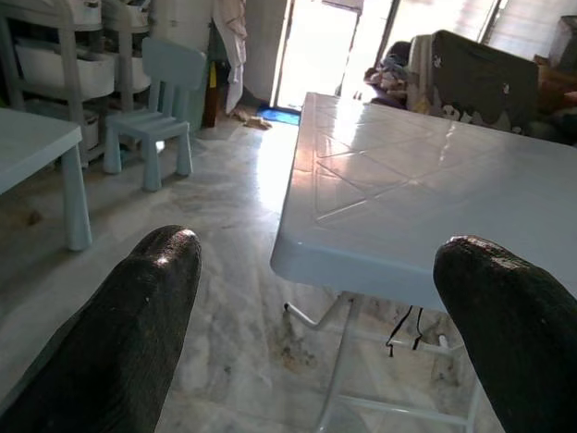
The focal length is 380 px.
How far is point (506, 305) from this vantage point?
0.075 m

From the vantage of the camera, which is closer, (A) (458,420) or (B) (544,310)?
(B) (544,310)

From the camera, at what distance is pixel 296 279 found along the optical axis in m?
0.343

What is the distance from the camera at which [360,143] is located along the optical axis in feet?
2.074

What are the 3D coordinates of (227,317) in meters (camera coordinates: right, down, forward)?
(-0.192, 0.315, 1.177)

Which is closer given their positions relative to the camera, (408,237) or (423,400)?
(408,237)

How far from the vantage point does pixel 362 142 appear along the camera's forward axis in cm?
63.9

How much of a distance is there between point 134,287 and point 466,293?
0.073m

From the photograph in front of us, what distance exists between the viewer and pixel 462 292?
0.090m

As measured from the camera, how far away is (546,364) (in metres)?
0.064

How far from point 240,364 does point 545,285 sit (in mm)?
1064

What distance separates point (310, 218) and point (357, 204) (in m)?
0.076

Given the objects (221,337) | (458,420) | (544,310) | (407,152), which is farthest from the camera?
(221,337)

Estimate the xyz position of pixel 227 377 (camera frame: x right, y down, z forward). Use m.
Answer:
(-0.161, 0.429, 1.001)

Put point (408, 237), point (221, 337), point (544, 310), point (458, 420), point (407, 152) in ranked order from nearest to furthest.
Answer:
point (544, 310), point (408, 237), point (407, 152), point (458, 420), point (221, 337)

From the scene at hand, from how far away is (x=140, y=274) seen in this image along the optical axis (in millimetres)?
74

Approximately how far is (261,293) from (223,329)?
0.669 ft

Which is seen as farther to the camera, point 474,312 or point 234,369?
point 234,369

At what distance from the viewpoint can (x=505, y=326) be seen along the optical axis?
74 mm

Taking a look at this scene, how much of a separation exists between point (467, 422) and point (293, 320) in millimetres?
552

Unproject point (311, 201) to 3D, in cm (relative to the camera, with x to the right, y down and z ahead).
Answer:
(2.4, -1.6, 40.4)

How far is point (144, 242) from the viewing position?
0.292 feet

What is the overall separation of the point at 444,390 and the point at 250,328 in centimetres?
60.0
